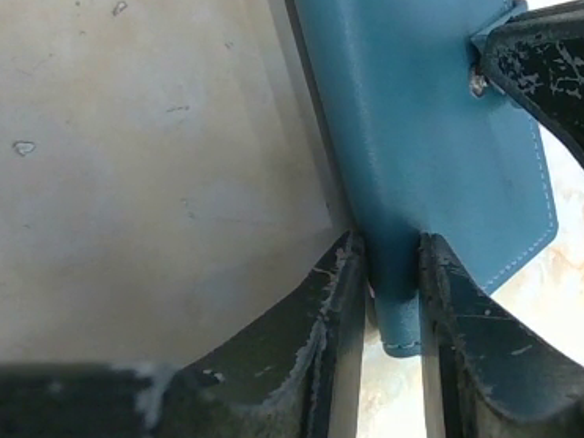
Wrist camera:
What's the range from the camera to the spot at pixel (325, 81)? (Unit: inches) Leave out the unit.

5.4

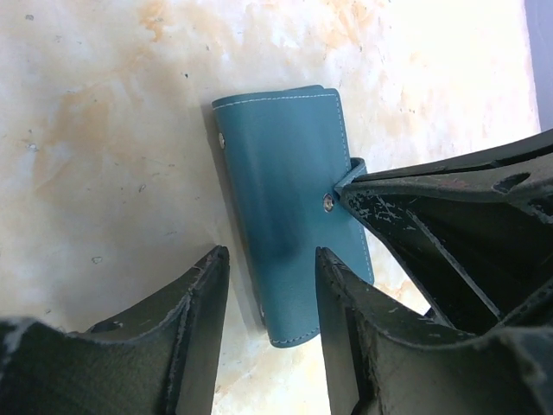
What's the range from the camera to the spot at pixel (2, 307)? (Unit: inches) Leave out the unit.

4.0

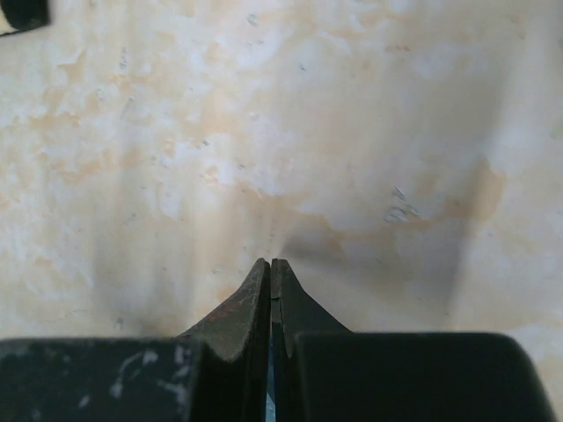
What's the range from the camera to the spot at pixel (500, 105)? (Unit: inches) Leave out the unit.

4.5

